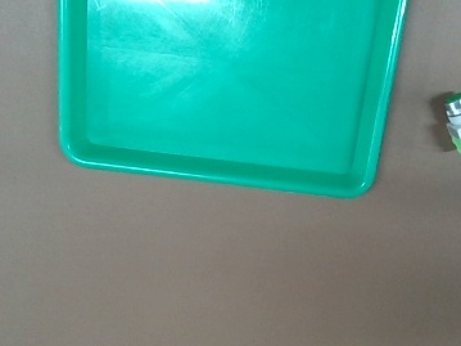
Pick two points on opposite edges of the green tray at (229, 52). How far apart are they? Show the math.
True size ≈ 33.4 cm
Edges: (59, 31), (394, 78)
Size in the image = sqrt((394 - 59)^2 + (78 - 31)^2) = 338 px
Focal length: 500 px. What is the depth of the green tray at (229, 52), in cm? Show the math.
Distance = focal length * true size / size in the image = 500 * 33.4 / 338 = 49.4 cm
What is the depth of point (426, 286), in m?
0.61
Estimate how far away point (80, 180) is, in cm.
55.8
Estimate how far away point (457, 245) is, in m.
0.59
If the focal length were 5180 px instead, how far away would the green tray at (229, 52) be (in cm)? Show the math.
Distance = focal length * true size / size in the image = 5180 * 33.4 / 338 = 511.9 cm
